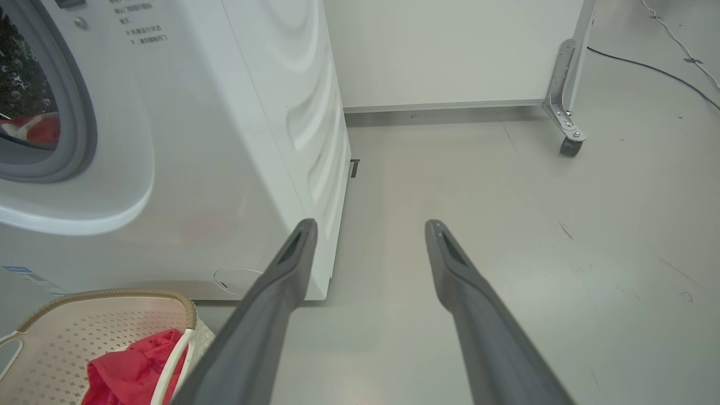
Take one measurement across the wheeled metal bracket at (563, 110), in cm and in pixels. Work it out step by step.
True size ≈ 24.6 cm
Endpoints: (557, 57), (568, 155)
Apparent size = √((568 − 557)² + (155 − 57)²) = 99 px
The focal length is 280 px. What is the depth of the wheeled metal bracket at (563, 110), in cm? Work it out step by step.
Distance from the camera = focal length × true size / apparent size = 280 × 24.6 / 99 = 69.6 cm
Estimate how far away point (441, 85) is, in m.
0.750
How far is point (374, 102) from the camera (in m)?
0.802
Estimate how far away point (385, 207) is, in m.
0.620
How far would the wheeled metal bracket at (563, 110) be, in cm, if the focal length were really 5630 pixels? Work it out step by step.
Distance from the camera = focal length × true size / apparent size = 5630 × 24.6 / 99 = 1399.0 cm
